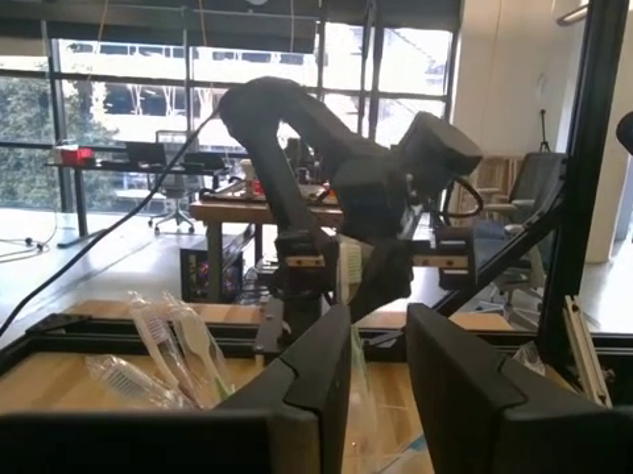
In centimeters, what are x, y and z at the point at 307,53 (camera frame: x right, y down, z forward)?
(-7.2, -167.1, 389.4)

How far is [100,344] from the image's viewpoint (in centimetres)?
60.0

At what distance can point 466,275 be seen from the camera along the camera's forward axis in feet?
1.180

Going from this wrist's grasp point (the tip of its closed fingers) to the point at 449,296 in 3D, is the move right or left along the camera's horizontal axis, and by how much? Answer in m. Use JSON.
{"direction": "right", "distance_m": 0.165}

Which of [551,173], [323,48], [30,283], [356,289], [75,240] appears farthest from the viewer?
[75,240]

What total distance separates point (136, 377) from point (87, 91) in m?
4.682

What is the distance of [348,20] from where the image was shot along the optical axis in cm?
381.5

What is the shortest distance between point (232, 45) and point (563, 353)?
4058 millimetres

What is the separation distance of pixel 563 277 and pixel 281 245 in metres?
0.401

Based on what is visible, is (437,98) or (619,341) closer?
(619,341)

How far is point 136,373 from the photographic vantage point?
273mm

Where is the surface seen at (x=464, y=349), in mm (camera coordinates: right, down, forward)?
(27, 20, 76)

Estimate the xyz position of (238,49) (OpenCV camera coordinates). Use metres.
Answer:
(-0.711, -1.719, 3.957)

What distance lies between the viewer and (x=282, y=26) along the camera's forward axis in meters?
3.896

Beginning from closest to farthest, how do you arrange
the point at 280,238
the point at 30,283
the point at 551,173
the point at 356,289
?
the point at 356,289
the point at 280,238
the point at 551,173
the point at 30,283

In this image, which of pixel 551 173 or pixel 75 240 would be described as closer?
pixel 551 173

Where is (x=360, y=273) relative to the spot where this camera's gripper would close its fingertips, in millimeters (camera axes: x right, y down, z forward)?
(20, 10, 240)

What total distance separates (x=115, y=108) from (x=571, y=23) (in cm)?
421.2

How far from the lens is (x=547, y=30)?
3686 mm

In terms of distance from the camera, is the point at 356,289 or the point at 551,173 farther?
the point at 551,173

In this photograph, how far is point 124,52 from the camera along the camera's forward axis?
13.414 feet

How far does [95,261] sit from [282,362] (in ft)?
13.072

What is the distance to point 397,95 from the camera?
12.860 feet

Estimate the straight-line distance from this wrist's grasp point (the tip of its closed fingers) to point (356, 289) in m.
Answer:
0.230

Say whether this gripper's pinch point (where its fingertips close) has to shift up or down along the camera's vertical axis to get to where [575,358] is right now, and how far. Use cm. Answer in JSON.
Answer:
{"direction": "down", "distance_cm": 14.1}

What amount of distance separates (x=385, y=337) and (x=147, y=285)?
2888 millimetres

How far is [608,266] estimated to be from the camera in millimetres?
3845
